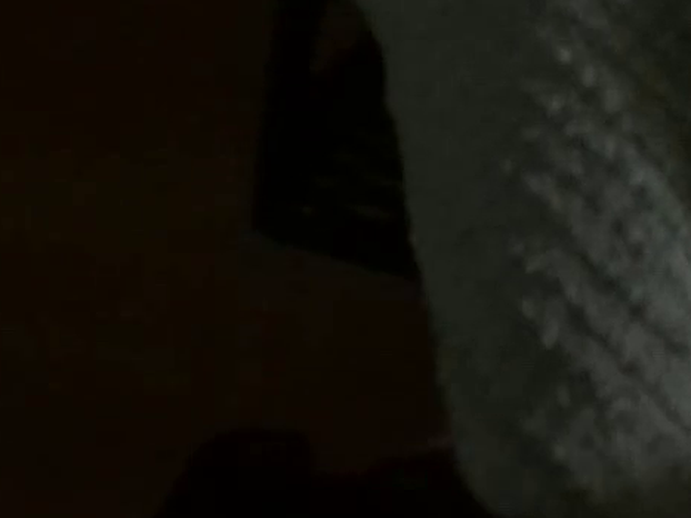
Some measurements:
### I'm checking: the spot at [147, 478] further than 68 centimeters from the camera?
no

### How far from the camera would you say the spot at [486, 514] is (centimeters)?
11.6

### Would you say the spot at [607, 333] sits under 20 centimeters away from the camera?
yes

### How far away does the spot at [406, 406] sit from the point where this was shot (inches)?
15.6

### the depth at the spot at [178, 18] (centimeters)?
35.5

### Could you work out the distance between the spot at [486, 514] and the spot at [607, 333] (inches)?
0.9

